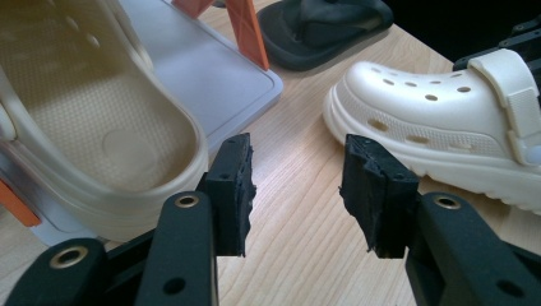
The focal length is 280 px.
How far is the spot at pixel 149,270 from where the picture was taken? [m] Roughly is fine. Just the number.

0.05

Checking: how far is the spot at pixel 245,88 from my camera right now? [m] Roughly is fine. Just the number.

0.28

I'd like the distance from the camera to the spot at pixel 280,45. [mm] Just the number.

314

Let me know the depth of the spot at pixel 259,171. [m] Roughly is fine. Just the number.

0.24

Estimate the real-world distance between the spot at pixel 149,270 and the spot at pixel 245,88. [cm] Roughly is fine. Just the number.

24

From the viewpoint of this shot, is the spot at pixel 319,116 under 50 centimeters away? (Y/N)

Y

